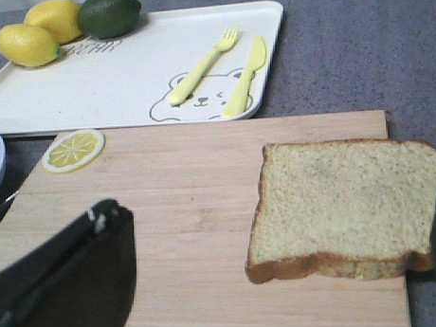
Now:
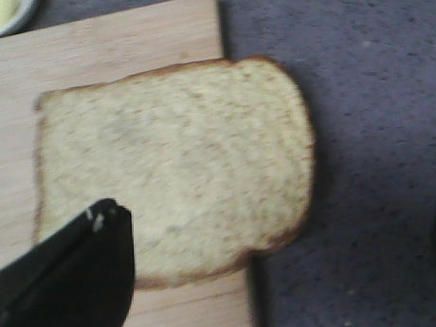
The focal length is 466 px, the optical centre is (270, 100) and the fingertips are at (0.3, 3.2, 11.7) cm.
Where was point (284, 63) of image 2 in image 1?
out of view
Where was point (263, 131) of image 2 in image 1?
[423, 184]
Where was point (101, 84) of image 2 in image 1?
[306, 143]
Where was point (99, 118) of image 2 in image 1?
[303, 161]
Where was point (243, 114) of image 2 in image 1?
[408, 171]
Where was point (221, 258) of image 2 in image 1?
[389, 252]
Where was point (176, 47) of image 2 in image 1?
[355, 136]
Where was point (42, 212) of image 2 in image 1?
[261, 206]
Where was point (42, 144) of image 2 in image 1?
[264, 170]
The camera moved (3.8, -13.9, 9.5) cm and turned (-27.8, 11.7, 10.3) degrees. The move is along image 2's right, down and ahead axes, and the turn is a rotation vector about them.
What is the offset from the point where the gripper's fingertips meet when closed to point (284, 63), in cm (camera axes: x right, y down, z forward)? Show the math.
In image 1: out of view, so can't triangulate
Depth by eye: about 29.6 cm
Right of the camera = (x - centre x) * depth / focal length = (284 - 270) * 29.6 / 466 = 0.9 cm
Down from the camera = (y - centre y) * depth / focal length = (63 - 100) * 29.6 / 466 = -2.4 cm
Offset = (right, down, depth) - fingertips = (0.9, -2.4, 29.6) - (0.3, 3.2, 11.7) = (0.6, -5.6, 17.9) cm
Between the fingers? no
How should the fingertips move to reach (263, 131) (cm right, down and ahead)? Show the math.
In image 1: (423, 184)
Lens distortion: small
Without the rotation = (423, 184) rotated by (27.8, -11.7, -10.3) degrees = (318, -67)
Parallax in y = -67 - 131 = -198 px
Pixels from centre = -67 - 100 = -167 px
Depth = (focal length * move down - pixels from centre * move ahead) / parallax = (466 * (-13.9) - (-167) * 9.5) / (-198) = (-6477.4 - (-1586.5)) / (-198) = -4890.9 / (-198) = 24.7 cm
Right of the camera = (x - centre x) * depth / focal length = (263 - 270) * 24.7 / 466 = -0.4 cm
Down from the camera = (y - centre y) * depth / focal length = (131 - 100) * 24.7 / 466 = 1.6 cm
Offset = (right, down, depth) - fingertips = (-0.4, 1.6, 24.7) - (0.3, 3.2, 11.7) = (-0.7, -1.6, 13.0) cm
Between the fingers? no
